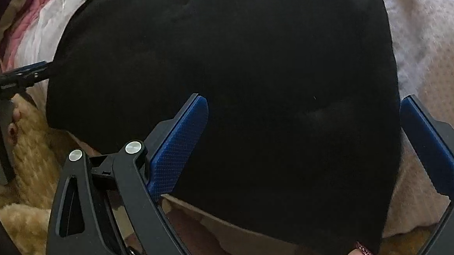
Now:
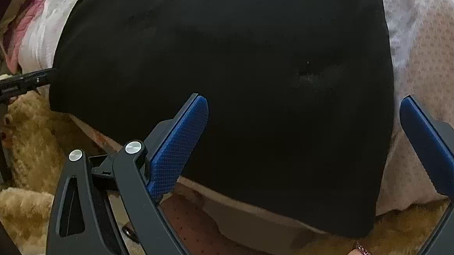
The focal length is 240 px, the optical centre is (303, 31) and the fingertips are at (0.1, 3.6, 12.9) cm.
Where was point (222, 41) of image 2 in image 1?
[226, 70]
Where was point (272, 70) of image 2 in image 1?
[278, 105]
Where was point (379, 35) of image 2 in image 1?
[387, 70]
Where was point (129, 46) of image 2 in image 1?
[128, 69]
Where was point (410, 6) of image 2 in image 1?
[419, 40]
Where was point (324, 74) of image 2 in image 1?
[331, 109]
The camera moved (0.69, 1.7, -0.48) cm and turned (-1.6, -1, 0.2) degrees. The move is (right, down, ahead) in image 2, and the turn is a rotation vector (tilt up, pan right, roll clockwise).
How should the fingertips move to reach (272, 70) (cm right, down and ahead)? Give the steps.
Same point in image 1: (278, 105)
Lens distortion: small
With the camera's turn undone = (278, 105) rotated by (1.6, 1, -0.2) degrees = (283, 98)
Disparity in y = 98 - 70 = 28 px
Pixels from centre = 98 - 31 = 67 px
Depth = (focal length · move down - pixels from centre · move ahead) / disparity = (240 · 1.7 - 67 · (-0.48)) / 28 = (408 - (-32.16)) / 28 = 440.16 / 28 = 15.7 cm
Right of the camera = (x - centre x) · depth / focal length = (272 - 303) · 15.7 / 240 = -2.0 cm
Down from the camera = (y - centre y) · depth / focal length = (70 - 31) · 15.7 / 240 = 2.6 cm
Offset = (right, down, depth) - fingertips = (-2.0, 2.6, 15.7) - (0.1, 3.6, 12.9) = (-2.1, -1.0, 2.8) cm
Between the fingers? no
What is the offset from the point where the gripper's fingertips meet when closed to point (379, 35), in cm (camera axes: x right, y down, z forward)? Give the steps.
Same point in image 1: (387, 70)
Lens distortion: too large to triangulate
Depth ≈ 14.2 cm
Right of the camera = (x - centre x) · depth / focal length = (379 - 303) · 14.2 / 240 = 4.5 cm
Down from the camera = (y - centre y) · depth / focal length = (35 - 31) · 14.2 / 240 = 0.2 cm
Offset = (right, down, depth) - fingertips = (4.5, 0.2, 14.2) - (0.1, 3.6, 12.9) = (4.4, -3.4, 1.3) cm
Between the fingers? no
